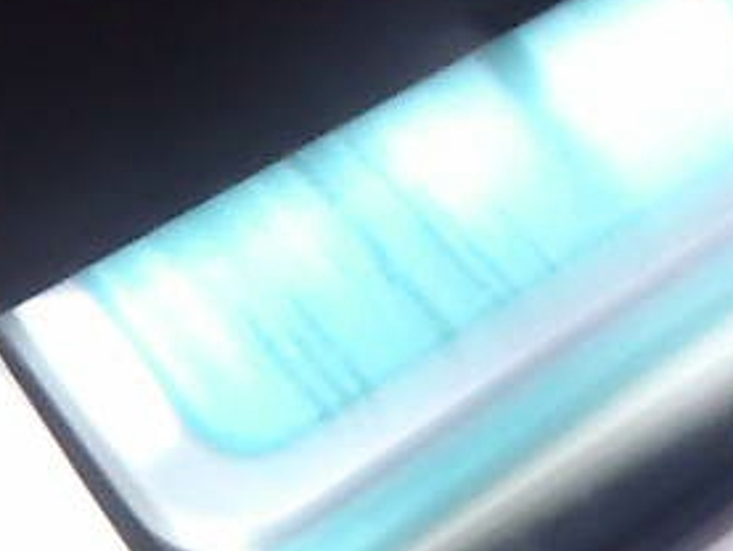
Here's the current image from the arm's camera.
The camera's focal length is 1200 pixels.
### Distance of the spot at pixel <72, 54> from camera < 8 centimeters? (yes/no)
No.

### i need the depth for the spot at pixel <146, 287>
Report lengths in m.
Roughly 0.328 meters.

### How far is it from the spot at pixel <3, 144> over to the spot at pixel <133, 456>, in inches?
Looks like 5.0 inches.

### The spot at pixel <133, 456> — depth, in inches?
Approximately 11.7 inches.

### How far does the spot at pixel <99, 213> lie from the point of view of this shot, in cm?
Approximately 21.4 centimeters.

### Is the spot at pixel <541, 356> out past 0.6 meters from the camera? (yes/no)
No.

